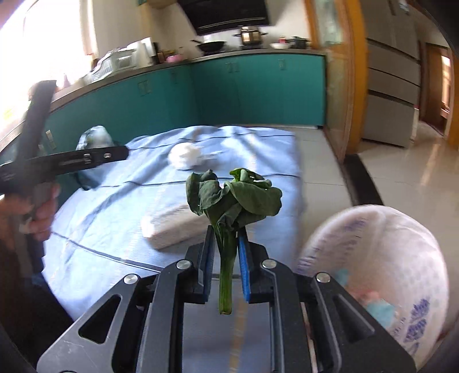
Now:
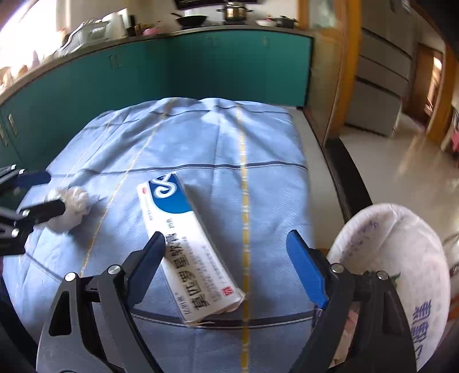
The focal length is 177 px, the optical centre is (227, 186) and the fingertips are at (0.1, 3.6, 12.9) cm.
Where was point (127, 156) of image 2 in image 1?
[164, 172]
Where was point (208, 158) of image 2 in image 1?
[226, 173]
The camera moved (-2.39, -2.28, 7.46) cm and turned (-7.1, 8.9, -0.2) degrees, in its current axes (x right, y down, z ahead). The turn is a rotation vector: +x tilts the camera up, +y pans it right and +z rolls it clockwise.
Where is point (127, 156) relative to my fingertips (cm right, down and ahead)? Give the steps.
In image 1: (164, 172)
Lens distortion: too large to triangulate
Estimated depth ≈ 24.1 cm
Right of the camera ≈ -15.6 cm
Down from the camera ≈ -4.7 cm
From the fingertips = (right, down, depth) - fingertips = (-15.6, -4.7, 24.1) - (0.1, 3.6, 12.9) = (-15.7, -8.3, 11.2) cm
Between the fingers? no
